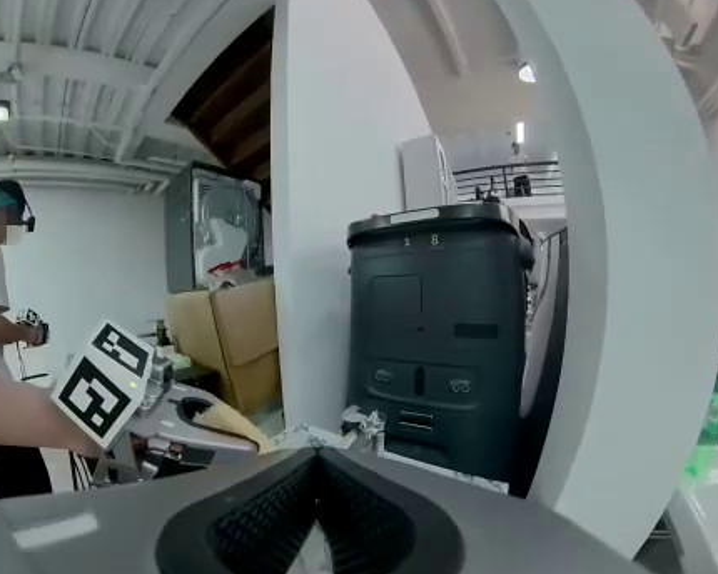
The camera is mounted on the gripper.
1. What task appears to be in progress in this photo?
A person appears to be using hand-held grippers to handle objects at a work surface.
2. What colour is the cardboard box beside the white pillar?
Tan brown
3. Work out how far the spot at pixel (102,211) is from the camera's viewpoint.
Roughly 2.03 metres from the viewpoint.
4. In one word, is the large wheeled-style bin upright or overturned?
Upright
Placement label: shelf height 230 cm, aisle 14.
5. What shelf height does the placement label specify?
The placement label specifies a shelf height of 230 cm.
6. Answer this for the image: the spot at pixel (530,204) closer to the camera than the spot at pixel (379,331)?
No
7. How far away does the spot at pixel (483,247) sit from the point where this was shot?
0.64 metres from the camera.
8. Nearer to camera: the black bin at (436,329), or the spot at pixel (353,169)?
It's the black bin at (436,329).
